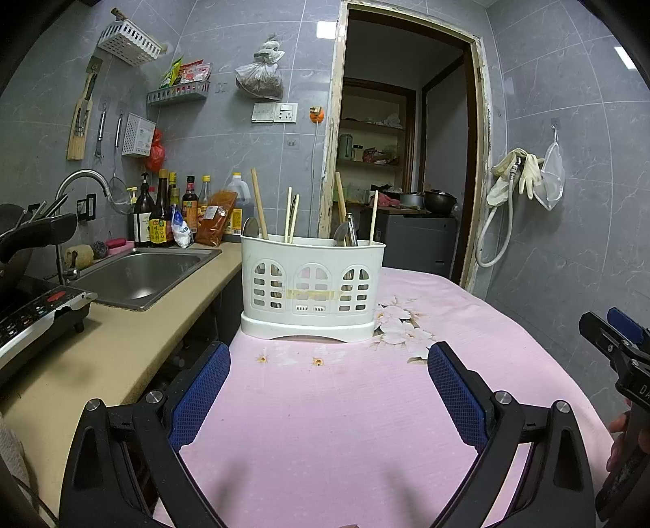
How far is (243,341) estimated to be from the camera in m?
0.300

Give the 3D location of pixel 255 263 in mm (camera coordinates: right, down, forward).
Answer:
(-85, -13, 292)

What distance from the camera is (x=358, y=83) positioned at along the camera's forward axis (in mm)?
1770

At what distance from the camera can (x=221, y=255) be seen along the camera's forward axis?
66.5cm

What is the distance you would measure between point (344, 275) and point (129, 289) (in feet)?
2.349

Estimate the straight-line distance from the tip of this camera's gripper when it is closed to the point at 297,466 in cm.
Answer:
10.6

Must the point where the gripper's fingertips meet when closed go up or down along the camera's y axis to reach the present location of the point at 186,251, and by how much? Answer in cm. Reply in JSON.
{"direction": "up", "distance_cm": 10.6}

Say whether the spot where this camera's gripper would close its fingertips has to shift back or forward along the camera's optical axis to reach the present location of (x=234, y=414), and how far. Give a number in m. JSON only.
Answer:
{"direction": "forward", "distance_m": 0.052}

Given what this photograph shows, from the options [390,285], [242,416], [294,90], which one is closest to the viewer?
[242,416]

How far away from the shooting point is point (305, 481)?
12.8 centimetres

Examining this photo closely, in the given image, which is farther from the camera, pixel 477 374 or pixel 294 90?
pixel 294 90

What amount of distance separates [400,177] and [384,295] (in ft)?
6.345

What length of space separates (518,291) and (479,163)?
609 millimetres

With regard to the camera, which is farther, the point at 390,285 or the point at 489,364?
the point at 390,285

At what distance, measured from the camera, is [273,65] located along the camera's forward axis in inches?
26.41

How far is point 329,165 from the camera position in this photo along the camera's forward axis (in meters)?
0.887

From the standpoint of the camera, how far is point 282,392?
0.220m

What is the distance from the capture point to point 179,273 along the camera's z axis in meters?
0.679

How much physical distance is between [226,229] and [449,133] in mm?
1585

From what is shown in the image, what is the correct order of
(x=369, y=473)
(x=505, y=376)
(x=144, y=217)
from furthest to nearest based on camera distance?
(x=144, y=217), (x=505, y=376), (x=369, y=473)

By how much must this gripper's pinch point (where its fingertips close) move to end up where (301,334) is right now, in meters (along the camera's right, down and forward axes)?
(-0.032, 0.041, 0.179)

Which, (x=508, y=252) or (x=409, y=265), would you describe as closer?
(x=508, y=252)

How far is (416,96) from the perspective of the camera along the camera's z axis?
178.5cm

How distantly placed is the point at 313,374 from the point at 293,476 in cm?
12.7

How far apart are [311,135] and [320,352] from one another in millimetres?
824

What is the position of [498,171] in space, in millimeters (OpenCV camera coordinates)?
(745, -447, 826)

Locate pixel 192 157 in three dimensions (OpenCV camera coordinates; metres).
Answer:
(-0.536, -0.468, 0.815)
